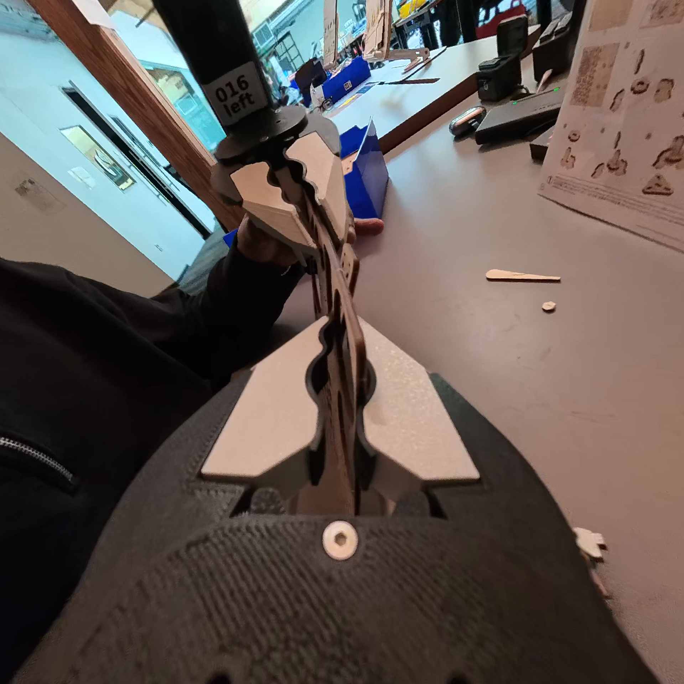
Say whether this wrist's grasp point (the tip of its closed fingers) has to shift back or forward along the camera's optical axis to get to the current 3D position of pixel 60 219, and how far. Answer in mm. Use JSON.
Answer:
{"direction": "forward", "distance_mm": 3014}

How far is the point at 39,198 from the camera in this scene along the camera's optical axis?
3058mm

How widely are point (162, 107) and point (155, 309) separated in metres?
1.692

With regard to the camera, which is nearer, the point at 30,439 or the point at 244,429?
the point at 244,429

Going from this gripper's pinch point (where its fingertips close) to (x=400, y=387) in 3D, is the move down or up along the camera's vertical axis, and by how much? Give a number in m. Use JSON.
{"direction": "down", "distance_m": 0.028}

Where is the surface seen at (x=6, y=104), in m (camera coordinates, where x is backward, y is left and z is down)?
(-2.945, 3.439, -2.440)

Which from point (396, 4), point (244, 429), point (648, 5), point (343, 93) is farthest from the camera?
point (396, 4)

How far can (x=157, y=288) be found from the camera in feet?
12.828

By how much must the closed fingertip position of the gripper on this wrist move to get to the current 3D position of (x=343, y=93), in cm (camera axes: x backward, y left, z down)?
(-150.8, -1.1, -142.1)

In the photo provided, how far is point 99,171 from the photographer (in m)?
3.668

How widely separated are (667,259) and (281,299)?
1.149ft

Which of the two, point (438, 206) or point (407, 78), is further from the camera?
point (407, 78)

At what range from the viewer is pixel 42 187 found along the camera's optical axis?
3029mm

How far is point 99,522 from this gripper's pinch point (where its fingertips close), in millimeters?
256

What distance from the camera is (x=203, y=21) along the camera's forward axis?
0.551 ft

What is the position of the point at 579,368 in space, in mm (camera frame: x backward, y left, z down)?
(-190, -157, 18)

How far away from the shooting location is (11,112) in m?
2.957

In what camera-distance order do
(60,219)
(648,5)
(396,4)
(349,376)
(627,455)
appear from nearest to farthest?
(349,376) < (627,455) < (648,5) < (60,219) < (396,4)

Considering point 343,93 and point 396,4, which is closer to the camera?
point 343,93

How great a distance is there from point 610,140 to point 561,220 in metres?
0.064

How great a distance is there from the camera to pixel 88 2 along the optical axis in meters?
1.271

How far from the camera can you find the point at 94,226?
3330mm

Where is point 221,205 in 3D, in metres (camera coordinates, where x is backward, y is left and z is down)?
(-1.741, 0.732, -0.829)

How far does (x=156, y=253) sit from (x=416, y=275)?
178.80 inches

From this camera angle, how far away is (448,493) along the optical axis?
61mm

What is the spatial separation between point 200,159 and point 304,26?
5.125m

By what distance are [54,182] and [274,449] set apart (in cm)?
458.7
